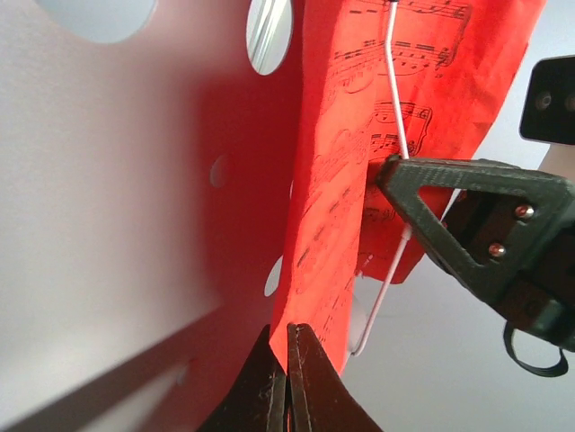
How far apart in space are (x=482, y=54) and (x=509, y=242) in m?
0.09

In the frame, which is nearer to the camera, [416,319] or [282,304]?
[282,304]

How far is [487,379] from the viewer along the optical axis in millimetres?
518

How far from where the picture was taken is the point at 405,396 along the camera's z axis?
1.925ft

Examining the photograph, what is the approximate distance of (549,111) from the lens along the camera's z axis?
0.18 m

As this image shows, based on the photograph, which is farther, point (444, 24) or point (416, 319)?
point (416, 319)

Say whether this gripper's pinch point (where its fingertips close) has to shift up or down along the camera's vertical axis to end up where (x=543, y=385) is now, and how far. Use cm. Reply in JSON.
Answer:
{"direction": "down", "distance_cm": 19.4}

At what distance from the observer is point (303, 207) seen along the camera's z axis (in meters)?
0.09

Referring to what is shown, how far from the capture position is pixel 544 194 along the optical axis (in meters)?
0.15

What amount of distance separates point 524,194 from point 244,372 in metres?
0.14

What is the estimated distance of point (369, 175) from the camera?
0.18m

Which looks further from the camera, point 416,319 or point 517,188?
point 416,319

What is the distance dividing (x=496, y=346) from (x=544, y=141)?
1.403ft

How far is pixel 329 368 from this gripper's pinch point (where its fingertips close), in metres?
0.03

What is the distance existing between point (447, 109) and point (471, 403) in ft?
1.76

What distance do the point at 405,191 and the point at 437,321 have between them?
1.532 ft

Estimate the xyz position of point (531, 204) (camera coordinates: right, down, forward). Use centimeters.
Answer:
(10.9, -0.7, 15.5)

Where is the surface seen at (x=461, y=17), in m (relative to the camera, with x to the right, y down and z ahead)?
(0.077, -0.088, 0.153)

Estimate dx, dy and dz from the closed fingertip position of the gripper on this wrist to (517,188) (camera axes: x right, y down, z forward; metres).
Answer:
(0.099, -0.048, 0.055)

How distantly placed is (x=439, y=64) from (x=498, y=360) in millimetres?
503

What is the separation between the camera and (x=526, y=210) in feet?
0.51

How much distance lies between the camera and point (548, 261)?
0.15 metres

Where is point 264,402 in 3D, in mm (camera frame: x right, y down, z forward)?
(-4, 30, 57)

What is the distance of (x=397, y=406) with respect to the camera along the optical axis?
596 mm

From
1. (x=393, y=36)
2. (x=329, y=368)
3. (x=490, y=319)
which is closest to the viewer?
(x=329, y=368)

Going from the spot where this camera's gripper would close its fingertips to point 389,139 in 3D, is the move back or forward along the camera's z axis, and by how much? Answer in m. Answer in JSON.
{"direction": "forward", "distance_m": 0.078}

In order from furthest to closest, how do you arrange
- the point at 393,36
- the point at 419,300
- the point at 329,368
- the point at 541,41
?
the point at 419,300 > the point at 541,41 > the point at 393,36 > the point at 329,368
